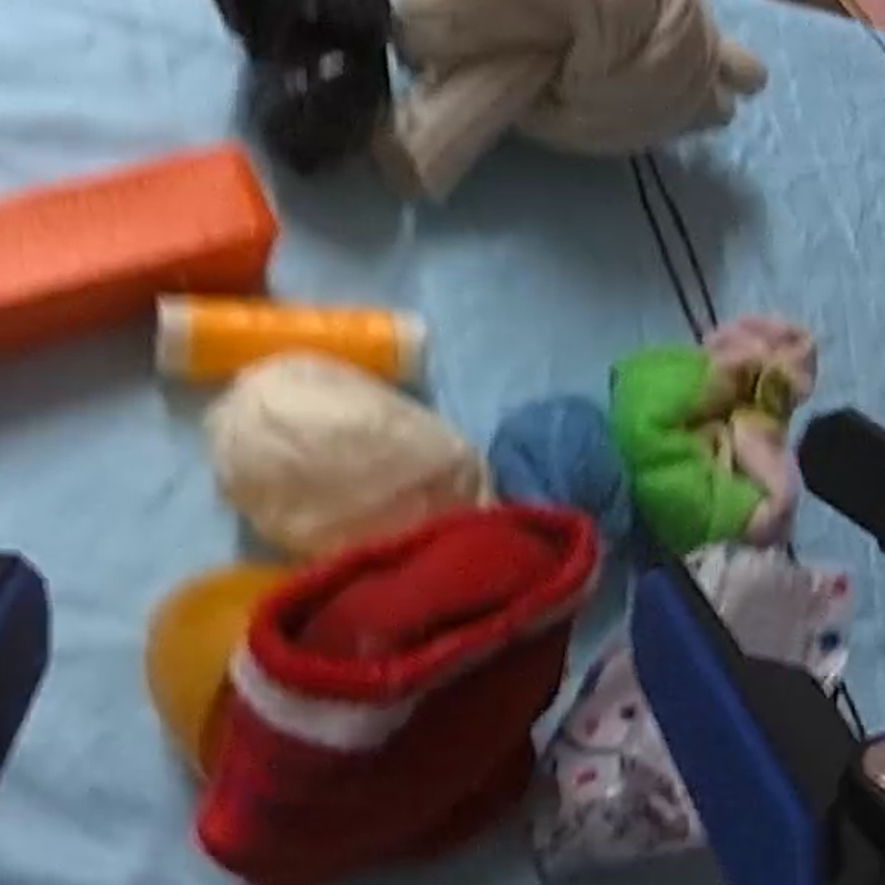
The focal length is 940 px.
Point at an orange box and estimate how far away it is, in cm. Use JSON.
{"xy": [51, 276], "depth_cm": 17.5}
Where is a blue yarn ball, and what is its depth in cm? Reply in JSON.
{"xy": [554, 452], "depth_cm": 18.2}
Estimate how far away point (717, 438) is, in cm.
18.1
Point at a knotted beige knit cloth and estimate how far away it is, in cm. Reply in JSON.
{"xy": [569, 25], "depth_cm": 20.3}
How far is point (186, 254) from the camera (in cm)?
18.6
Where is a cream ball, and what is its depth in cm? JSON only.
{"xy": [341, 452], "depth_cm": 14.8}
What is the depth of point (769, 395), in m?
0.183
